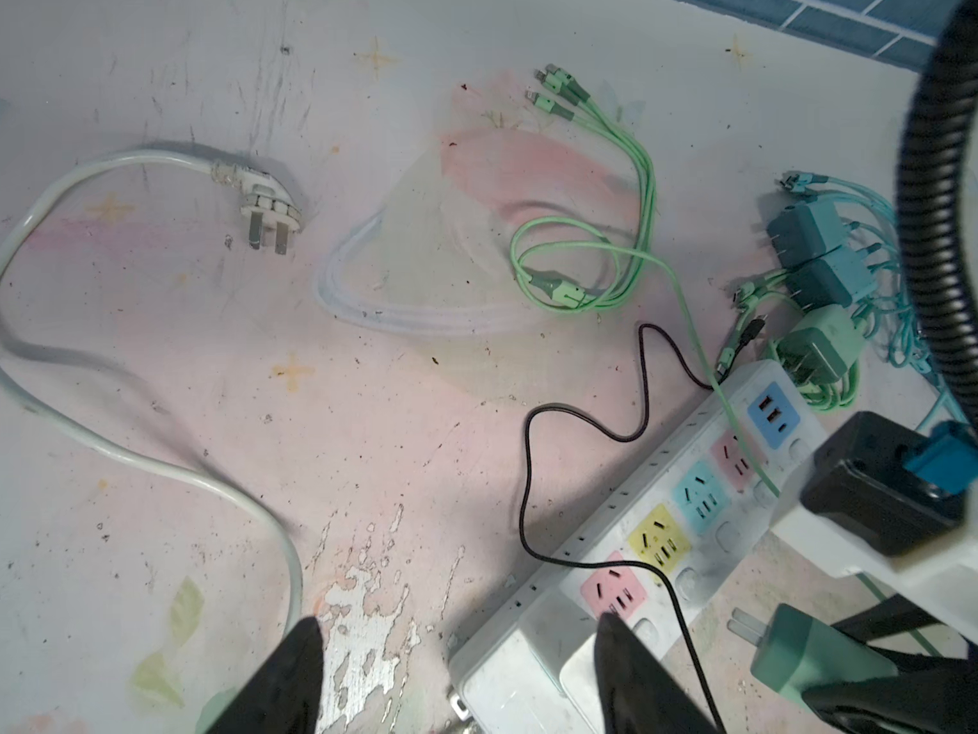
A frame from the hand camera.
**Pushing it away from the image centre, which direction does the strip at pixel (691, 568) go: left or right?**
right

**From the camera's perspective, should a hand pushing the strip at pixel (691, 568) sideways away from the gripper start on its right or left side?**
left

